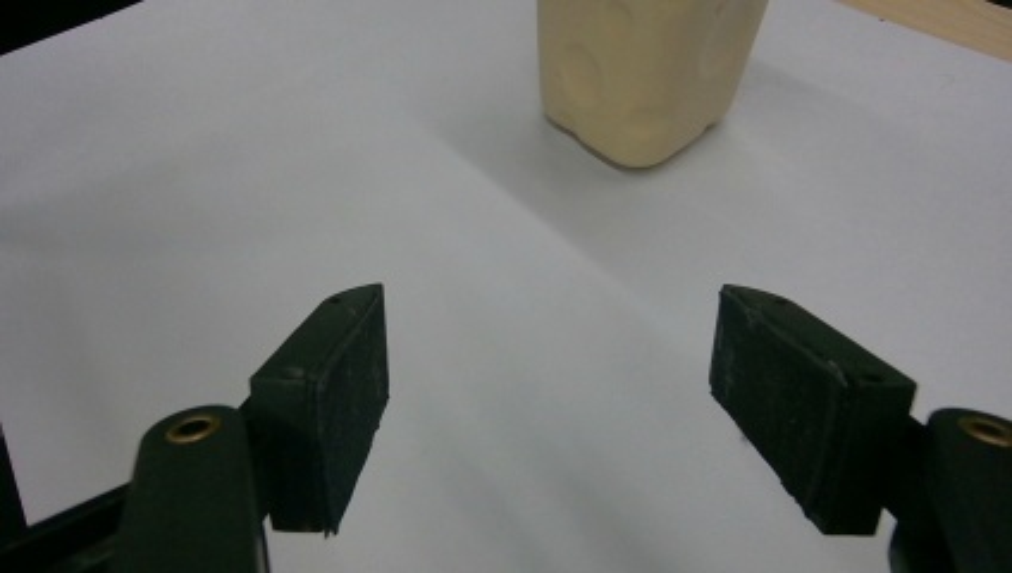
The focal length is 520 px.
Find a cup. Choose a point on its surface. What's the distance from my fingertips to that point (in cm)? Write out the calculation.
Where the fingertips would meet: pixel (546, 316), depth ≈ 11.2 cm
Cup: pixel (645, 72), depth ≈ 20.7 cm
Ahead = object depth - fingertip depth = 20.7 - 11.2 = 9.5 cm
Right of the fingertips ≈ 4.7 cm
Down from the fingertips ≈ -9.2 cm
Straight-line distance = √(ahead² + right² + down²) = √(9.5² + 4.7² + (-9.2)²) = 14.0 cm
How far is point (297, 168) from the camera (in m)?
0.283
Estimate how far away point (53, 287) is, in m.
0.251
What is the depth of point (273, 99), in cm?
32.1
